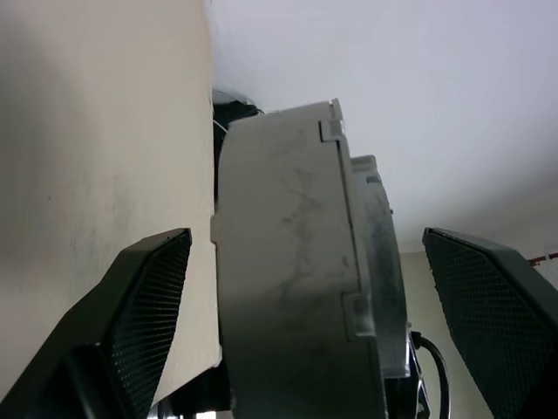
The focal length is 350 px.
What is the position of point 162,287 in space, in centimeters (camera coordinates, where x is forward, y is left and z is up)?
(8.0, 2.7, -1.8)

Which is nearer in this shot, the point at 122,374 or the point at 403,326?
the point at 122,374

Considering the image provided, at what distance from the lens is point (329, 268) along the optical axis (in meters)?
0.075

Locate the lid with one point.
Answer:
(375,253)

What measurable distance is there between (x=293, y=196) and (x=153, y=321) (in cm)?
4.3

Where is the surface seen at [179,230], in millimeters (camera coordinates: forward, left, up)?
(97, 29, -5)

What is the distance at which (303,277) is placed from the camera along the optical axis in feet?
0.245

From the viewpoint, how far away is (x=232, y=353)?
0.237 feet

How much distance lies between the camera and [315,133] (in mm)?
93

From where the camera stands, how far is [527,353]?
0.063 m

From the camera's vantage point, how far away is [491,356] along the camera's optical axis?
7.3 centimetres

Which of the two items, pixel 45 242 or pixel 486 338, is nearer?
pixel 486 338

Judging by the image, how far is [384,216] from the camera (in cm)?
9.1

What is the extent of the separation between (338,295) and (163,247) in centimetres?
4.3

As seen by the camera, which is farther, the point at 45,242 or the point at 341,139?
the point at 45,242

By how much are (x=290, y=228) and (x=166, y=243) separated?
0.032 meters

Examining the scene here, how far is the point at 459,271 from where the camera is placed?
3.37 inches
